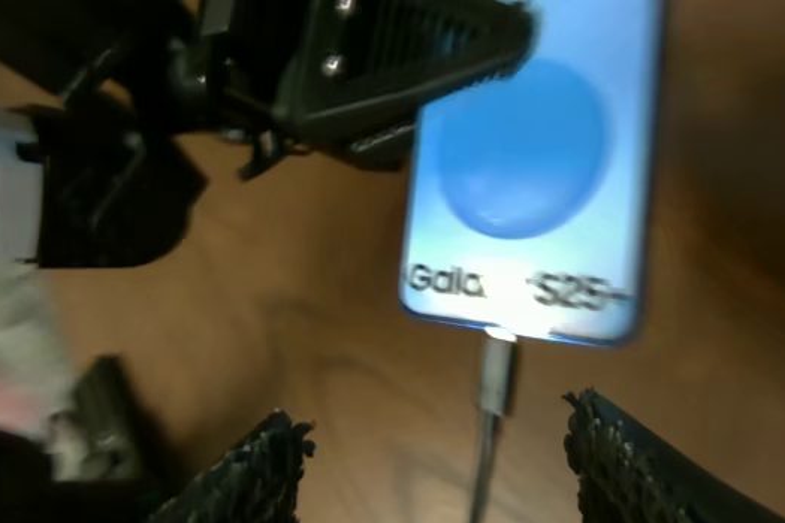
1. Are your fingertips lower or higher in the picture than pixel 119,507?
In the picture, the fingertips appear higher than pixel 119,507.
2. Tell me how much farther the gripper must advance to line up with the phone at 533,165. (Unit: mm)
63 millimeters ahead.
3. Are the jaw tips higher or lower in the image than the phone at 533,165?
In the image, the jaw tips appear lower than the phone at 533,165.
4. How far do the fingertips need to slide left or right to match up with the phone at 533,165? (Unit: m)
0.032 meters right, approximately.
